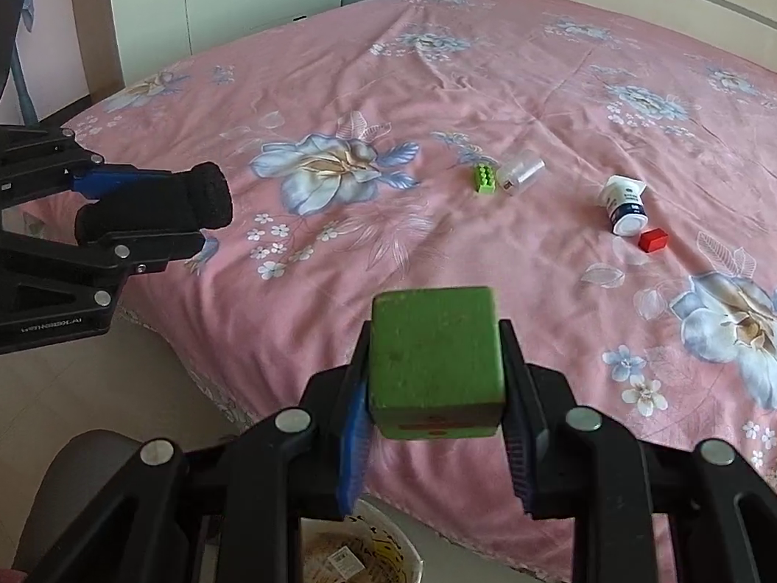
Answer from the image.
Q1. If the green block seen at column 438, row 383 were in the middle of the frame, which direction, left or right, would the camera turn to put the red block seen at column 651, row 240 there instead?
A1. right

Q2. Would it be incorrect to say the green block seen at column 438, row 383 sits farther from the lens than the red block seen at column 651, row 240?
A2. yes

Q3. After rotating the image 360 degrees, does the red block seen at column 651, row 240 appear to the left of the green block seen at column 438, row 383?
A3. no

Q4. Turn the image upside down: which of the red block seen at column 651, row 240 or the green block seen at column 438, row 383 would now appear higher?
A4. the green block

